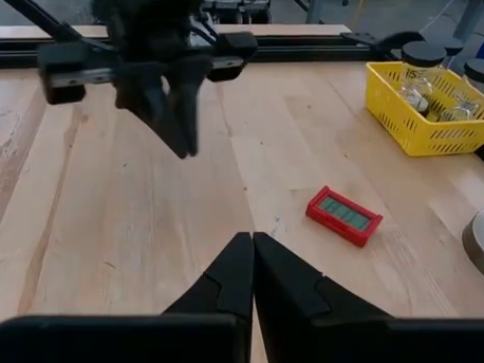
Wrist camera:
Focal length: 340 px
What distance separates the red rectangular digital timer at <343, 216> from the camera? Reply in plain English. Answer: The z-distance from the camera to the red rectangular digital timer at <343, 216> is 33 centimeters.
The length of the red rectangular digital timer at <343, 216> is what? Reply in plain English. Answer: Along its longest axis, the red rectangular digital timer at <343, 216> measures 6 centimeters.
